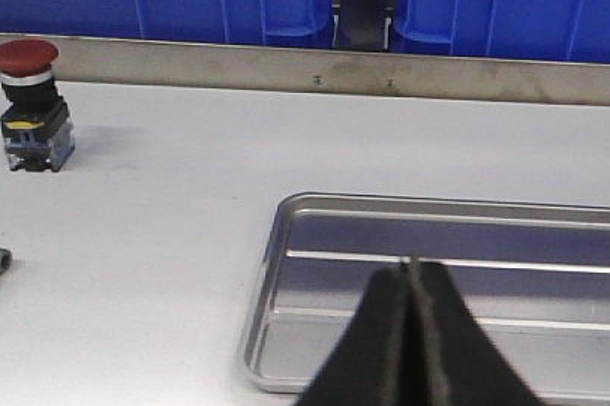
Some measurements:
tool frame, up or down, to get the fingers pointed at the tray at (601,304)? down
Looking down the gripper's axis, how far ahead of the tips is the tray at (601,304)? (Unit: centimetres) about 22.8 centimeters
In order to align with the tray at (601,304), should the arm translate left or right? right
